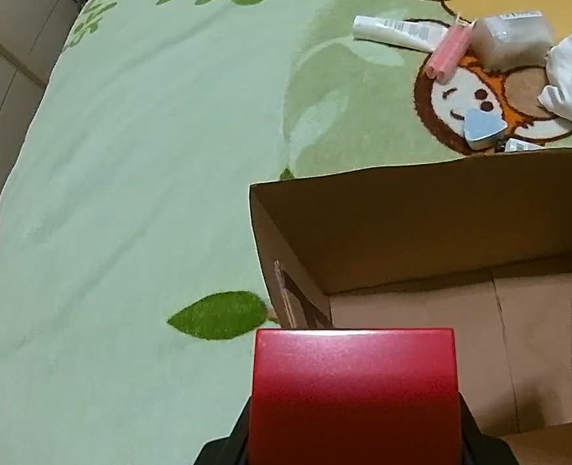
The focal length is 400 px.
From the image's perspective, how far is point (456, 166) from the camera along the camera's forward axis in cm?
17.5

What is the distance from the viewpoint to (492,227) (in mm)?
222

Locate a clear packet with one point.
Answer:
[511,38]

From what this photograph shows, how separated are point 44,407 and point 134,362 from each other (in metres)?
0.152

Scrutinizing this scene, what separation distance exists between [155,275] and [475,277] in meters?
0.290

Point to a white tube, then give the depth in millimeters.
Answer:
[400, 31], 388 millimeters

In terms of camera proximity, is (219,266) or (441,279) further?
(219,266)

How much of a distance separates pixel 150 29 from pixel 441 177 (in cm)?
51.9

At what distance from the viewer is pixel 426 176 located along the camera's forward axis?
0.602 ft

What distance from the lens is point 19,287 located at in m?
0.430

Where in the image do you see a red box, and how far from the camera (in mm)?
(354,425), 80 mm

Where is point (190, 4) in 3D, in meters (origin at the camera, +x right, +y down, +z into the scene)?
(-0.152, -0.338, 0.517)

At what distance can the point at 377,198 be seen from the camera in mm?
202

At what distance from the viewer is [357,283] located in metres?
0.303

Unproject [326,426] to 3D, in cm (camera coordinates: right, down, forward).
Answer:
(0.8, 4.2, 8.1)

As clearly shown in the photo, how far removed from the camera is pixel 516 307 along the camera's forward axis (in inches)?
10.77

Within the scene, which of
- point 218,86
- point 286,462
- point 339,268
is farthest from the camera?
point 218,86

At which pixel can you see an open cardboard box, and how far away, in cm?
(465, 229), 22.6 cm

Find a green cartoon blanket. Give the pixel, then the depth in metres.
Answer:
(139,190), 0.417 metres

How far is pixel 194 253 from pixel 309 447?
0.309 meters

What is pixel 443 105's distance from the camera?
36.1cm
